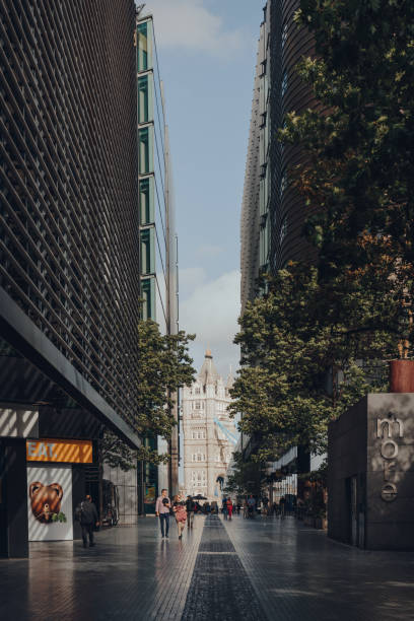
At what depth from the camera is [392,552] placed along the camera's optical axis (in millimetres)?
20594

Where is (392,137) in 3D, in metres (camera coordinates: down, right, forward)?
(-1.93, 2.07, 9.68)

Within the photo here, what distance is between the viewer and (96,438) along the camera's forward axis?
3222cm

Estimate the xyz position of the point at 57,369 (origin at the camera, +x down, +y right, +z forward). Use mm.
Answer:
(1098, -2767, 16016)

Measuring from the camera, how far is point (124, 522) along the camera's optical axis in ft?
154

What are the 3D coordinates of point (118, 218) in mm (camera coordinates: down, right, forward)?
(-3230, -3123, 30469)

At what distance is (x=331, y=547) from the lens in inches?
918

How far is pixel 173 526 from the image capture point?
45969 mm

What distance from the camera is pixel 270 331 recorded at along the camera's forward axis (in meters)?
37.7

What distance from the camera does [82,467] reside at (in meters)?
29.5

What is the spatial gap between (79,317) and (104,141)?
7279mm

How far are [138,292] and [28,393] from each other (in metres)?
23.0

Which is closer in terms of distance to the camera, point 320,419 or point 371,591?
point 371,591

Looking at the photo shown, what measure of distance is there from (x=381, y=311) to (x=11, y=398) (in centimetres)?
817

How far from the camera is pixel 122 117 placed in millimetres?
33625

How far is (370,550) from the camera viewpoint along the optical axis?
69.6ft

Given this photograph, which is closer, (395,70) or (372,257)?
(395,70)

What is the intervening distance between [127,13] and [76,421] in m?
19.8

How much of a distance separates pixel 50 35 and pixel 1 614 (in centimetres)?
1111

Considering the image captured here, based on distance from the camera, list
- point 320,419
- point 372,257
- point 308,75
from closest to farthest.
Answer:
point 372,257, point 308,75, point 320,419

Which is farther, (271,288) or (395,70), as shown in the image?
(271,288)

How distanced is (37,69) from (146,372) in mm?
29271

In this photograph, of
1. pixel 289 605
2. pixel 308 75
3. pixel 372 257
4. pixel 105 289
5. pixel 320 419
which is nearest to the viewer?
pixel 289 605
